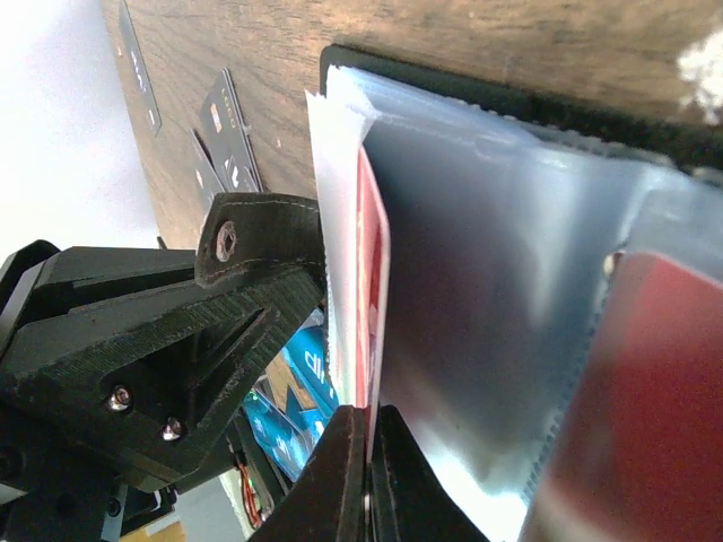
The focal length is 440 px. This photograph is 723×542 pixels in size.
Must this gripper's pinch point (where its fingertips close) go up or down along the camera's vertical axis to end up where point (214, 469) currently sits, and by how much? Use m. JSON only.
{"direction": "down", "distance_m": 0.133}

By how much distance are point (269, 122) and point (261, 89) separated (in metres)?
0.01

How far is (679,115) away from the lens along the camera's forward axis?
4.7cm

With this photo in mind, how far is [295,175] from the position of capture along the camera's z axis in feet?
0.45

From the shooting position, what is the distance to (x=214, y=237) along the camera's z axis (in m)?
0.10

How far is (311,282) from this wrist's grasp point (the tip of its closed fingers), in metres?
0.05

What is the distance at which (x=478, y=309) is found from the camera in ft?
0.25

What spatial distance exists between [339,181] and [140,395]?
0.08m

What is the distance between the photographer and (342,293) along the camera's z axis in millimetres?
122

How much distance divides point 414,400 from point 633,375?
6.0 cm

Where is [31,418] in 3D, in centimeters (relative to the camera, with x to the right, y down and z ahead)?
(-8.0, 3.6, 10.6)

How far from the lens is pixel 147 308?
11.4 cm

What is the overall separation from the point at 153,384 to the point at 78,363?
0.097 feet

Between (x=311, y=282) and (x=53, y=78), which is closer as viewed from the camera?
(x=311, y=282)

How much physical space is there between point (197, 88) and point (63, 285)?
11.8 centimetres

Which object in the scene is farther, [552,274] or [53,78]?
[53,78]

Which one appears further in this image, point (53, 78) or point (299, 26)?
point (53, 78)

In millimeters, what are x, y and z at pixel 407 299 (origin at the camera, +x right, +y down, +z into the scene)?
(10, 6, 97)

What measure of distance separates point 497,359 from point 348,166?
0.172ft

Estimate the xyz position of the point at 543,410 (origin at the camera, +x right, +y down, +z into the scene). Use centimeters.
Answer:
(3.0, 2.2, 7.0)

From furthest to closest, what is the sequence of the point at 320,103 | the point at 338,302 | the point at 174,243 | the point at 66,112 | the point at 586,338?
1. the point at 66,112
2. the point at 174,243
3. the point at 338,302
4. the point at 320,103
5. the point at 586,338

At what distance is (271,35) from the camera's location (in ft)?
0.40

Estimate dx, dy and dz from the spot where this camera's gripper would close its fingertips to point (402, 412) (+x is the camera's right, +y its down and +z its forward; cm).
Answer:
(1.0, 0.2, 1.9)

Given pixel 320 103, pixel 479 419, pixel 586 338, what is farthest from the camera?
pixel 320 103

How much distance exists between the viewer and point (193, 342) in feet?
0.50

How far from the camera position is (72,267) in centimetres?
13.1

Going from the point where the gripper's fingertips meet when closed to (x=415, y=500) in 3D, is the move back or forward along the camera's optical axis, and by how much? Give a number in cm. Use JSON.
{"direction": "back", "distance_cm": 3.7}
